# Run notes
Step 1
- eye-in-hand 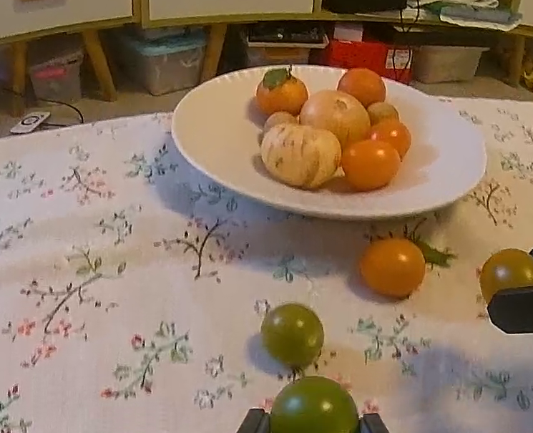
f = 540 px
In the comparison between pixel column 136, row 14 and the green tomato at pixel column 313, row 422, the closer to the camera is the green tomato at pixel column 313, row 422.
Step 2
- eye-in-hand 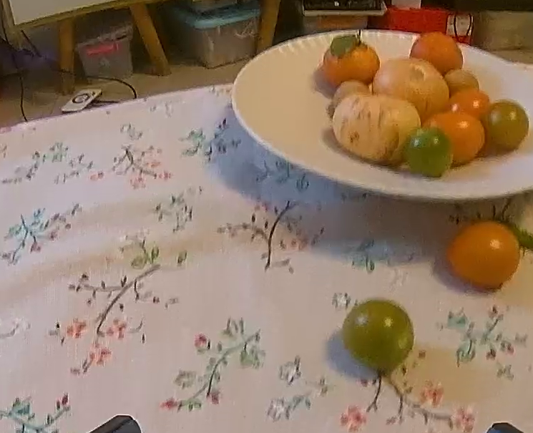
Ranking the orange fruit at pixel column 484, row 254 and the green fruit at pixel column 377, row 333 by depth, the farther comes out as the orange fruit.
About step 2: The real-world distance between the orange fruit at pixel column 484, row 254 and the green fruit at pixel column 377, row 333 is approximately 3 in.
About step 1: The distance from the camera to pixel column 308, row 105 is 15 in.
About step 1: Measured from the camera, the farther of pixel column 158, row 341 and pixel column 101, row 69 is pixel column 101, row 69.
